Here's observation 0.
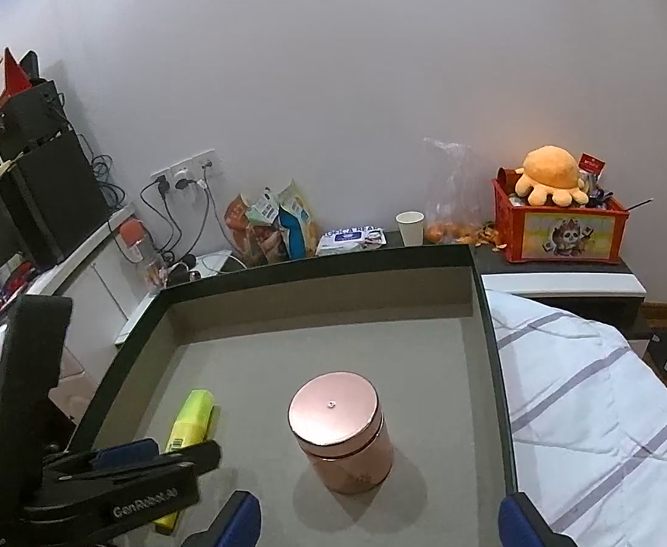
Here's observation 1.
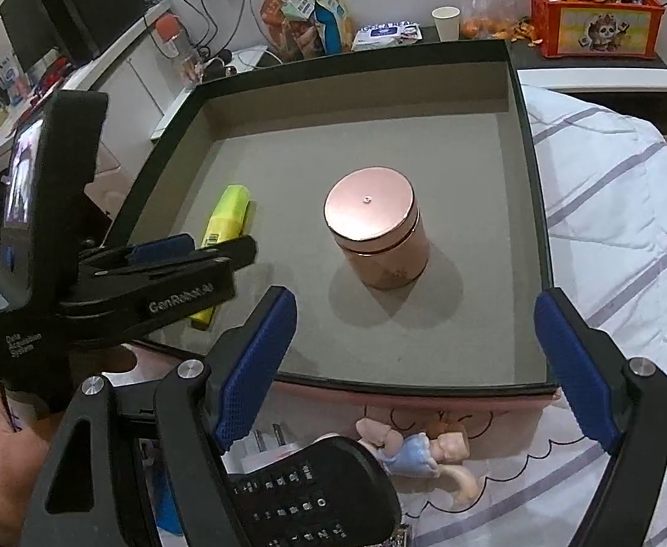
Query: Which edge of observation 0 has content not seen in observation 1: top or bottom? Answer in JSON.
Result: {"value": "top"}
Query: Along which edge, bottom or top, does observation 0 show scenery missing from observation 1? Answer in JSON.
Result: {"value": "top"}
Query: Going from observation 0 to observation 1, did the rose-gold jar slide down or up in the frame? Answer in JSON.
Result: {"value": "up"}
